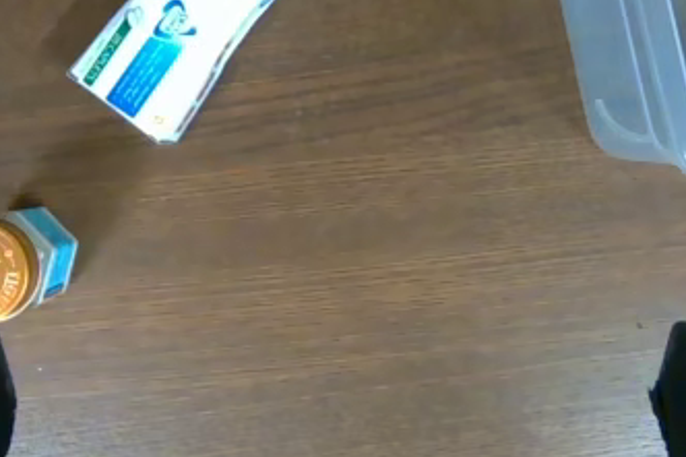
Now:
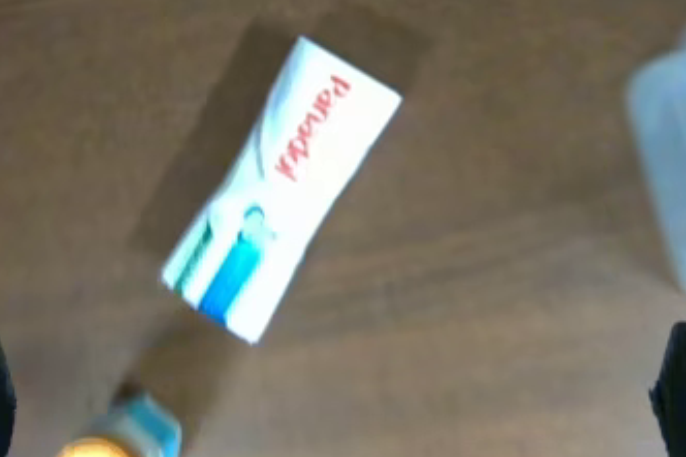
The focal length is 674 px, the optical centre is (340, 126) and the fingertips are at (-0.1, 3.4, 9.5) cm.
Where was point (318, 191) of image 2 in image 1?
out of view
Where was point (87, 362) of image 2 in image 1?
out of view
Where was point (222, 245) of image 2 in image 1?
[138, 37]
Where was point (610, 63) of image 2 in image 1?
out of view
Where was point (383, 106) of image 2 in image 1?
out of view
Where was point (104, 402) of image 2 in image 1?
[0, 209]
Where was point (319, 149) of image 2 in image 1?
out of view
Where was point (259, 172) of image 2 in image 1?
out of view
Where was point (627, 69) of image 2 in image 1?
out of view
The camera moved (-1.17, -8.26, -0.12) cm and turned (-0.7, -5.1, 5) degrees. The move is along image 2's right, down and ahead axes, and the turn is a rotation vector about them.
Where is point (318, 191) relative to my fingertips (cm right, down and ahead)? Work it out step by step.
Same point in image 1: out of view, so can't triangulate
Estimated depth ≈ 28.0 cm
Right of the camera = (x − centre x) × depth / focal length = (318 − 340) × 28.0 / 674 = -0.9 cm
Down from the camera = (y − centre y) × depth / focal length = (191 − 126) × 28.0 / 674 = 2.7 cm
From the fingertips = (right, down, depth) − fingertips = (-0.9, 2.7, 28.0) − (-0.1, 3.4, 9.5) = (-0.8, -0.7, 18.5) cm
Would closing now pinch that exact spot? no
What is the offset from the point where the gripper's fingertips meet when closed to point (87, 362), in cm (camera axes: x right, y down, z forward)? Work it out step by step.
Same point in image 1: out of view, so can't triangulate
Estimated depth ≈ 31.4 cm
Right of the camera ≈ -11.9 cm
Down from the camera ≈ 11.1 cm
From the fingertips = (right, down, depth) − fingertips = (-11.9, 11.1, 31.4) − (-0.1, 3.4, 9.5) = (-11.8, 7.7, 21.9) cm
Would closing now pinch that exact spot? no
